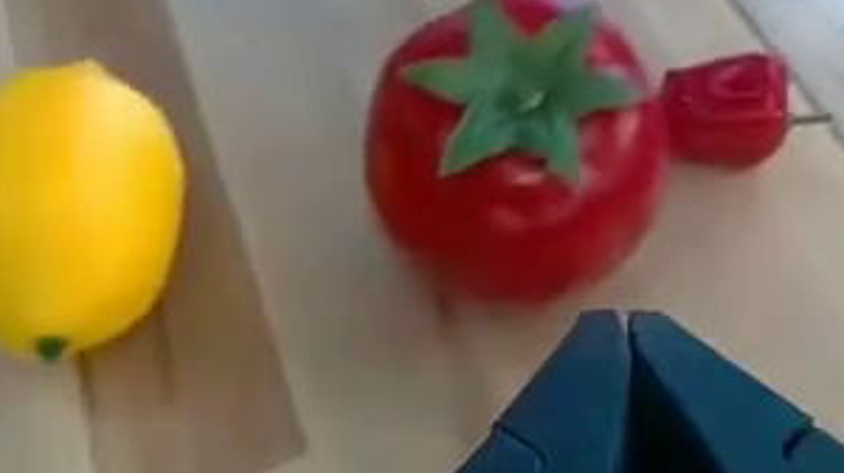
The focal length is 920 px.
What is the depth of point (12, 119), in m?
0.19
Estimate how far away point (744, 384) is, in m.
0.08
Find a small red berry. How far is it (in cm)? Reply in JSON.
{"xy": [727, 108], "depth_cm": 24.3}
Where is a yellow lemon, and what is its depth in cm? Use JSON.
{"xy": [57, 206], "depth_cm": 18.4}
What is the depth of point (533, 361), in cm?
22.2
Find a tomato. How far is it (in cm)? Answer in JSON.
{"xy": [513, 144], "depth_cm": 18.2}
